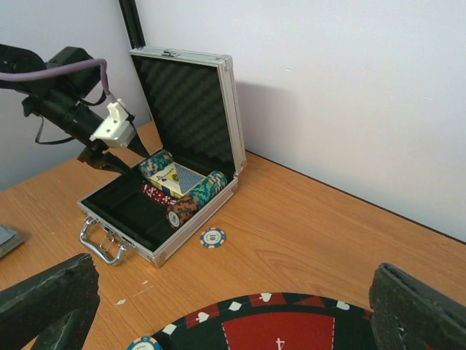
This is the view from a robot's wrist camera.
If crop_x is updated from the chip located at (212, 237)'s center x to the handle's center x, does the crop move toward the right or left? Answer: left
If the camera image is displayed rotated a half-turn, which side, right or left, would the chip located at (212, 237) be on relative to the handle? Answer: left
